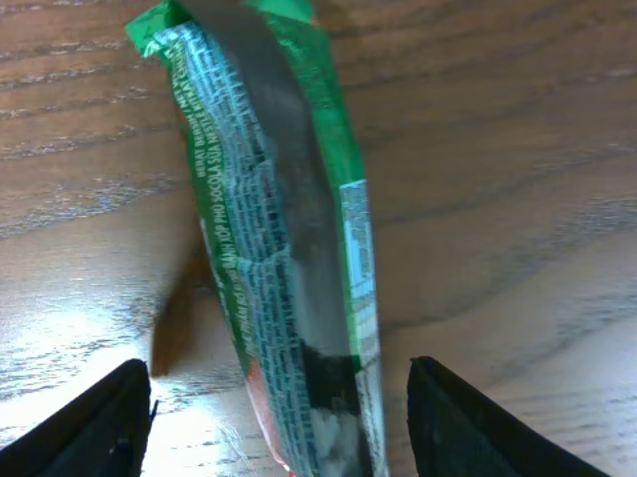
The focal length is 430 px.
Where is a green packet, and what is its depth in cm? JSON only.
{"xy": [275, 163], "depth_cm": 6.5}
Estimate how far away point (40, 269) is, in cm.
9.9
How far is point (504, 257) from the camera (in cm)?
10.1
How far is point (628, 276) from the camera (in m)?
0.10
